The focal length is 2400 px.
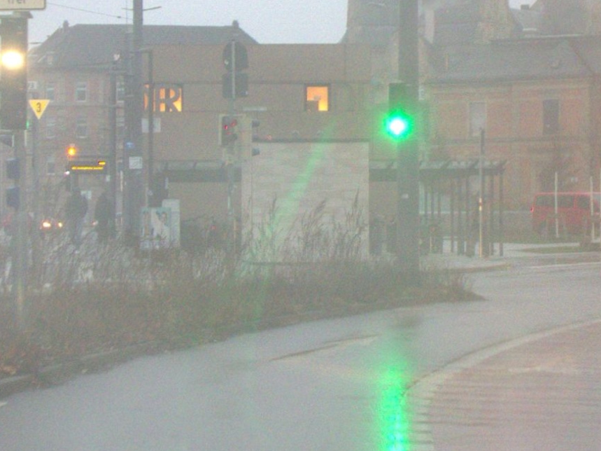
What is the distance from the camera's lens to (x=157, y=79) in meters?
18.8

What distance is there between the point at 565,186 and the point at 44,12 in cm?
2432

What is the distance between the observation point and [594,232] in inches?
1812

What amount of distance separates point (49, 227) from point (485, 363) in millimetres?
28064

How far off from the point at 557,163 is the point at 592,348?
3.56m

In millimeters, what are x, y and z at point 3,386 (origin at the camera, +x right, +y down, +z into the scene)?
(-2336, 1255, 18739)

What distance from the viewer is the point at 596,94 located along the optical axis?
46.1m

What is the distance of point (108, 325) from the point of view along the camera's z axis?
740 inches

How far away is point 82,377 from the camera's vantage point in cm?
1888

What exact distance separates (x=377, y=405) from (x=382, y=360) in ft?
1.27

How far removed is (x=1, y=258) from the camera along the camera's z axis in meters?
18.8

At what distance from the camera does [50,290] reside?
1884 centimetres

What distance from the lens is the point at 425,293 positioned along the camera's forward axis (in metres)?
34.9

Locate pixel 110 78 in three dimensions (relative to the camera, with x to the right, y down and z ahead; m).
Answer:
(-1.49, -1.14, 18.81)

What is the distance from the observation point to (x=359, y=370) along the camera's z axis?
23253 millimetres

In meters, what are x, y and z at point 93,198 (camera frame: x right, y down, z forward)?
(-1.63, -0.21, 18.83)

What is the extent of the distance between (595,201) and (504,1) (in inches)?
164

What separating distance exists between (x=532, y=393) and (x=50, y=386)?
28015 mm
